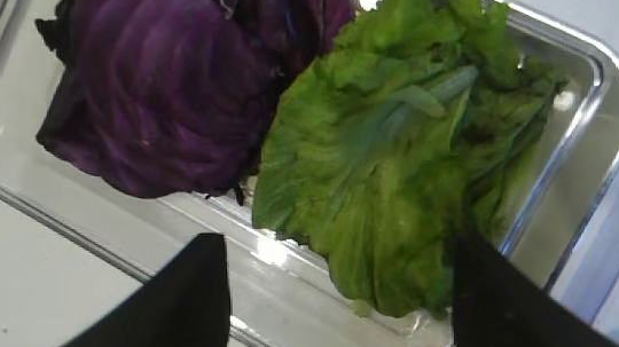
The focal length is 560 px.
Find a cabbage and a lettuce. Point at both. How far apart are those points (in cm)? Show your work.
Cabbage: at (162, 55), depth ≈ 19.4 cm
Lettuce: at (402, 148), depth ≈ 19.1 cm
Offset across the image ≈ 8.9 cm
Depth offset = 19.4 - 19.1 = 0.3 cm
Straight-line distance = sqrt(offset across the image^2 + depth offset^2) = sqrt(8.9^2 + 0.3^2) = 8.9 cm
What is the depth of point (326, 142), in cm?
19.5
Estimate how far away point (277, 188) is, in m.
0.213
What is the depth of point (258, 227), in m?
0.223
